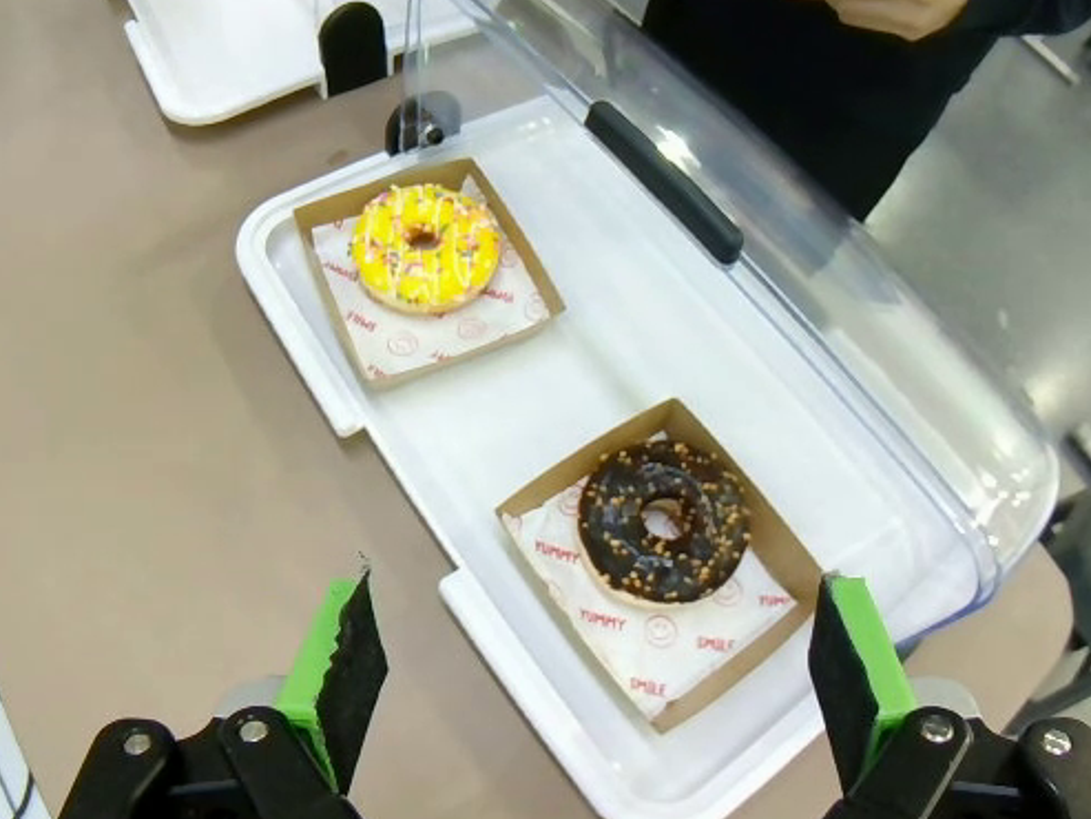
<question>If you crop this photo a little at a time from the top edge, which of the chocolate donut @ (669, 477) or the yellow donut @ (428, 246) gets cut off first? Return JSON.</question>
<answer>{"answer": "the yellow donut"}</answer>
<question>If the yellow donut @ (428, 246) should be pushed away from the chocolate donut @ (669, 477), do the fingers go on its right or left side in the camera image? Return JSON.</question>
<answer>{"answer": "right"}</answer>
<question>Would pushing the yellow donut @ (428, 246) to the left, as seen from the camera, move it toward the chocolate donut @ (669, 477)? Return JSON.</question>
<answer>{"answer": "no"}</answer>
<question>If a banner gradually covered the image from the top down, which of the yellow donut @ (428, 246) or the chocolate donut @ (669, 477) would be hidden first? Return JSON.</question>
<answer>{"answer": "the yellow donut"}</answer>
